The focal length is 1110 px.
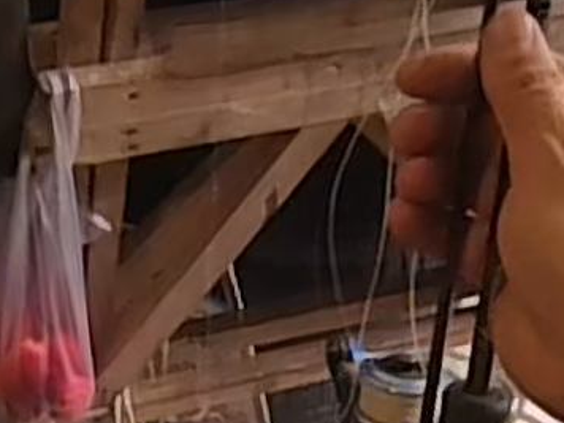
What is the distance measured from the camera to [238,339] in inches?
47.58

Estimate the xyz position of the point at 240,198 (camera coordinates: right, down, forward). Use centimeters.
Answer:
(-3.8, -1.1, 100.5)

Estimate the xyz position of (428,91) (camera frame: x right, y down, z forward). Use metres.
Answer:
(0.053, -0.044, 0.407)

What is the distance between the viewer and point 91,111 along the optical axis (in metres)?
0.881

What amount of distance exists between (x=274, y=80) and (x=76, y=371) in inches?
13.08

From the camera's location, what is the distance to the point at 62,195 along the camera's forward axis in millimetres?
910

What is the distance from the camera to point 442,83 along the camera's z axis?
0.407 meters

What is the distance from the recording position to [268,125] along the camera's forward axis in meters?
0.945

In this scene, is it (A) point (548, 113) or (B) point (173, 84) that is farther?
(B) point (173, 84)

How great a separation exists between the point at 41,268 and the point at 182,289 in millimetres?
168

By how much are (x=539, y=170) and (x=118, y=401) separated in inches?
33.29

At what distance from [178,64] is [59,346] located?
285 millimetres

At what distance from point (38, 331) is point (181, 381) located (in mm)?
222

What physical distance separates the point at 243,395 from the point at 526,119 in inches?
44.20

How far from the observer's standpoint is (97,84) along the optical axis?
2.860 feet

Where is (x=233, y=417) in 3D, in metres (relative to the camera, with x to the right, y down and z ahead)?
(-0.064, 0.272, 1.468)

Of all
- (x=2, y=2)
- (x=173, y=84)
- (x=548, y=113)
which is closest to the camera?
(x=548, y=113)

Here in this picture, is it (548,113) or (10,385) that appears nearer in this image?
(548,113)

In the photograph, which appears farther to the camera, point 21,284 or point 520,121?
point 21,284

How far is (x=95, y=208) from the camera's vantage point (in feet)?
3.235

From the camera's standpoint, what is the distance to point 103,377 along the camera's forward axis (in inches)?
44.16

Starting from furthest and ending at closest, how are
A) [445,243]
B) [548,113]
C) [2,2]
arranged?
[2,2]
[445,243]
[548,113]

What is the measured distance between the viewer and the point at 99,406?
3.718 feet
